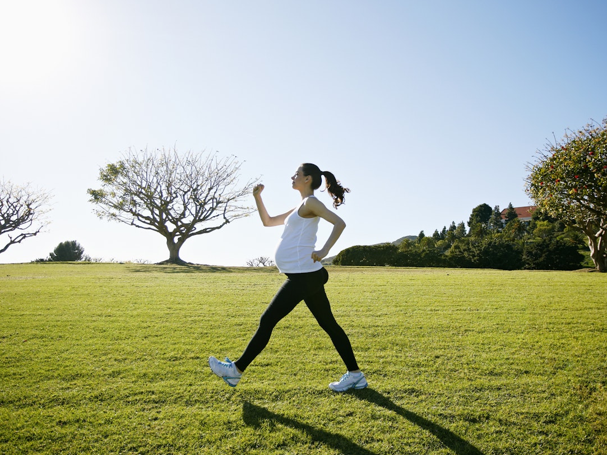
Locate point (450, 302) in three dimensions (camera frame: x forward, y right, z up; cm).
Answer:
(891, 341, -175)

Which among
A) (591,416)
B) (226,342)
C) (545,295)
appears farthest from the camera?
(545,295)

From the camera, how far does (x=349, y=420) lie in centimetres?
338

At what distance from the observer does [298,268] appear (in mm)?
4031

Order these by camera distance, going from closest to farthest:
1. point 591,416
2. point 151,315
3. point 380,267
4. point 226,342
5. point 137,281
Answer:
point 591,416 → point 226,342 → point 151,315 → point 137,281 → point 380,267

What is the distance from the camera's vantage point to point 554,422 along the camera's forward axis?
3.32 metres

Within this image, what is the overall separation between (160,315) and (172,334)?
171cm

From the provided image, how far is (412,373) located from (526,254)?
1394 inches

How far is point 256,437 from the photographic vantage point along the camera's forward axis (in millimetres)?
3112

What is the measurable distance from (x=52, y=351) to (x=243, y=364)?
2907 mm

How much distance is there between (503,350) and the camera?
5.27m

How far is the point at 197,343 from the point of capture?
5.64 meters

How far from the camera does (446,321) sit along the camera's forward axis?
22.9 feet

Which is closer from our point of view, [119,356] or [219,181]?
[119,356]

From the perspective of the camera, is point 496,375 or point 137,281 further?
point 137,281

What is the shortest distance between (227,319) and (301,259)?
147 inches

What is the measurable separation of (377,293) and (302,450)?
7.85m

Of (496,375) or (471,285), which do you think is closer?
(496,375)

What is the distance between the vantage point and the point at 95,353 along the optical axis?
17.0 feet

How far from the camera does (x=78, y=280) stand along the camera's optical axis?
14.3 metres

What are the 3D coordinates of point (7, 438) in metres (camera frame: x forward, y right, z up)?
(3.12, -2.27, -1.62)

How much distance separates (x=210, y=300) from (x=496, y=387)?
274 inches

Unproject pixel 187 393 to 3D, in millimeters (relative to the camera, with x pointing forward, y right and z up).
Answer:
(3904, -1133, -1628)
